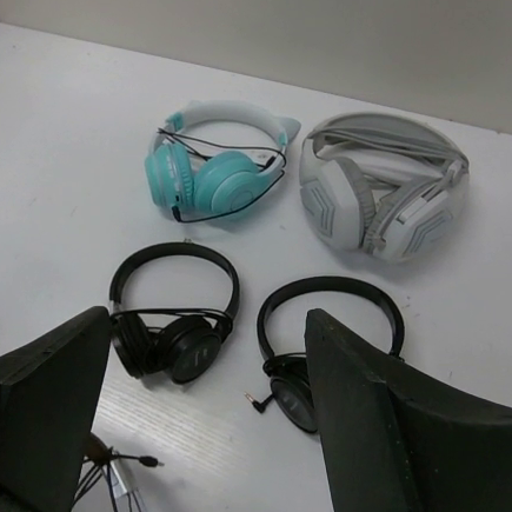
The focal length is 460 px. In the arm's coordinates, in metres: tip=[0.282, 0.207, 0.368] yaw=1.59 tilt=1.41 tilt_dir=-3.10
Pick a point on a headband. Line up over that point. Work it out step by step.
Headband: pixel (343, 285)
Where the gripper would land: (260, 461)
Offset right in the picture ≈ 0.098 m
Offset up in the picture ≈ 0.178 m
Picture right, in the arm's axes = (cos(yaw), sin(yaw)) = (cos(1.59), sin(1.59)) = (-0.019, 1.000)
Picture up, in the arm's axes = (-sin(yaw), cos(yaw)) = (-1.000, -0.019)
Move = offset right × picture right + offset up × picture up = 0.098 × (-0.019, 1.000) + 0.178 × (-1.000, -0.019) = (-0.180, 0.095) m
Goal = tip + move = (0.282, 0.207) + (-0.180, 0.095) = (0.102, 0.302) m
Distance to move = √((-0.180)² + 0.095²) = 0.204 m
Lined up already (within 0.02 m)? 0.204 ≥ 0.02, so no
